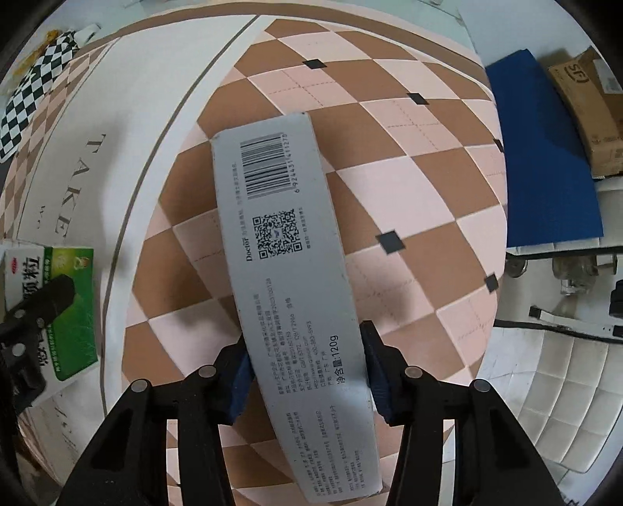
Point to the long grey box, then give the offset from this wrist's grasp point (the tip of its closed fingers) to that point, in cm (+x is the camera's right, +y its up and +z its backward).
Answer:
[288, 280], offset (-0.9, 3.0, 4.1)

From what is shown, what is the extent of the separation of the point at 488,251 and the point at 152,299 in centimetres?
26.5

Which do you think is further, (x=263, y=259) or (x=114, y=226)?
(x=114, y=226)

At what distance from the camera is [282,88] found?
16.5 cm

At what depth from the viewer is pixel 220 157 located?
0.297ft

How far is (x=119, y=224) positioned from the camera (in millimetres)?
151

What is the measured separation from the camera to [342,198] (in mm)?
159

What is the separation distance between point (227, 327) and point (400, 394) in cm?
11.5

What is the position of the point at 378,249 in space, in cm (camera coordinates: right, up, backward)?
(4.6, 1.0, -15.8)

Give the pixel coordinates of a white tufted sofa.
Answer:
(545, 377)

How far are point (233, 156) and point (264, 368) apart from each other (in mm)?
88

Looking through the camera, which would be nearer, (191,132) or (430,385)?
(430,385)

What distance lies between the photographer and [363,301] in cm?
15.4

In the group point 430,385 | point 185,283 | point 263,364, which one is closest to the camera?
point 430,385

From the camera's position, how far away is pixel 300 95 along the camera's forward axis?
16.5 cm

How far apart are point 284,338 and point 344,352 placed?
24 mm

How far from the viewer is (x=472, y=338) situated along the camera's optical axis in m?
0.156

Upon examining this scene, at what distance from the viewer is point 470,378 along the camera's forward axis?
0.498 feet

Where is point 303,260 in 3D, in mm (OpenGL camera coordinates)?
(-3, 1, -89)
